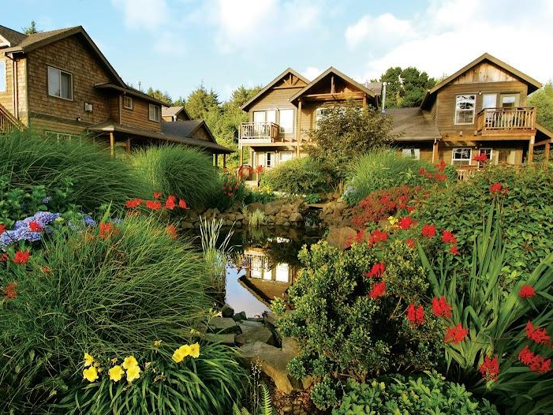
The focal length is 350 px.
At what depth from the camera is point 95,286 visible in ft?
6.13

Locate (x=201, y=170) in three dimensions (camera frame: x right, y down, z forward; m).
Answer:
(-2.08, -1.04, 9.71)

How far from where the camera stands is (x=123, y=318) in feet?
6.30

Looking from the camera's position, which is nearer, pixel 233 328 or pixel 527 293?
pixel 527 293

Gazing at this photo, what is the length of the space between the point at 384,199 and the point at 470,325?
3001 mm

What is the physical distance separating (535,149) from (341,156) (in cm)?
1991

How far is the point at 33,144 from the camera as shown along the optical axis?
3.96m

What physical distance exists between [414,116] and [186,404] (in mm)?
22632

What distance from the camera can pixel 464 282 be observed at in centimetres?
253

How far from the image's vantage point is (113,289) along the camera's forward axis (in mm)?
1913

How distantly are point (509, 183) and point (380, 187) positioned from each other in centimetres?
534

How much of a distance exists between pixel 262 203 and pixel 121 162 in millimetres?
7191

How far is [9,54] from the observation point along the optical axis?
40.7 feet

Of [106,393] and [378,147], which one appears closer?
[106,393]

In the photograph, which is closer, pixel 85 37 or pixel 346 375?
pixel 346 375

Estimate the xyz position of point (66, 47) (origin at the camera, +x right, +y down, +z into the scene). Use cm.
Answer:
(-882, -671, 1451)

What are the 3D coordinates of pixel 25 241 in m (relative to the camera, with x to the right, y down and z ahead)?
(-1.86, 0.25, 2.54)

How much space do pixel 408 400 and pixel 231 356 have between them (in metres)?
1.06

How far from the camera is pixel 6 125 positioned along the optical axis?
4.87 metres

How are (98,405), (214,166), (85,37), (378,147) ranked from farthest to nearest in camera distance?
(85,37), (378,147), (214,166), (98,405)

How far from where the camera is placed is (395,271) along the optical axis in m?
2.08

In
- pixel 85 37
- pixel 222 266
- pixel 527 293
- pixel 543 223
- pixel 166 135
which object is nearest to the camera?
pixel 527 293

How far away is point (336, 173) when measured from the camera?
12.9 metres
